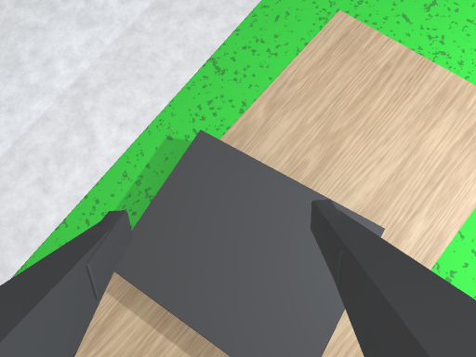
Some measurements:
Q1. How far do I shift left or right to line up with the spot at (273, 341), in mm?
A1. Right by 43 millimeters

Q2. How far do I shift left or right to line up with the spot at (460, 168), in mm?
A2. Right by 275 millimeters

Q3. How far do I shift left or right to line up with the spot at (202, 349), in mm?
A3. Left by 30 millimeters

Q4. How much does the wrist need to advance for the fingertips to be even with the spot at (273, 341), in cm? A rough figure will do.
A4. 9 centimeters

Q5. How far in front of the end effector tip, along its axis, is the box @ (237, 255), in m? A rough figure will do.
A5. 0.14 meters

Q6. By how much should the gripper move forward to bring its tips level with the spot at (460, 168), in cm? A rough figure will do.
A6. 21 centimeters

